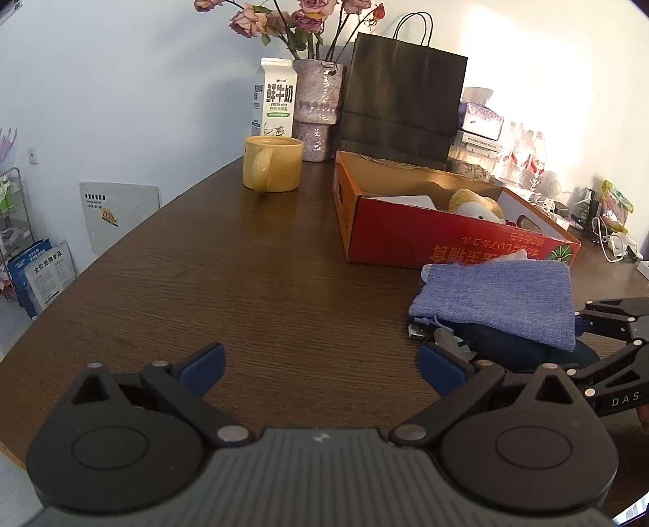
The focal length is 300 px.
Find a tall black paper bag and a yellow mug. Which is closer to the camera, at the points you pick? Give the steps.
Tall black paper bag: at (404, 90), depth ≈ 56.3 cm
Yellow mug: at (271, 159), depth ≈ 42.3 cm
Compare the depths: 42.3 < 56.3
Answer: yellow mug
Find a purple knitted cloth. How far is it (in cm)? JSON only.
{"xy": [523, 299], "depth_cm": 21.2}
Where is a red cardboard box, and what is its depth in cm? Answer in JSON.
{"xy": [381, 233], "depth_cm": 28.7}
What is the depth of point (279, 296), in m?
0.252
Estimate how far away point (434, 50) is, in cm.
49.9
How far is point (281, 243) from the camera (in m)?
0.329
